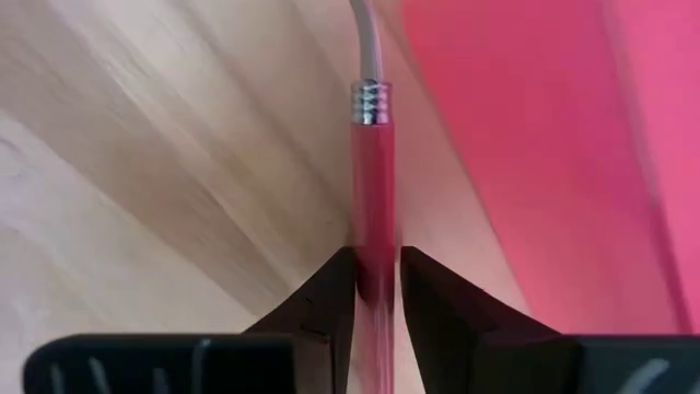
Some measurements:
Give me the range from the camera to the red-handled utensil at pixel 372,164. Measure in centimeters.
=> 9.4cm
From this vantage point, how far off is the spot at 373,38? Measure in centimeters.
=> 9.0cm
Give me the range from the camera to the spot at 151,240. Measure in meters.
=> 0.097m
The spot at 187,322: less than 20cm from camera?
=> yep
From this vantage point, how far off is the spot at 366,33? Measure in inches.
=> 3.5in
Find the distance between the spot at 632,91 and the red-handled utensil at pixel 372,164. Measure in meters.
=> 0.085m
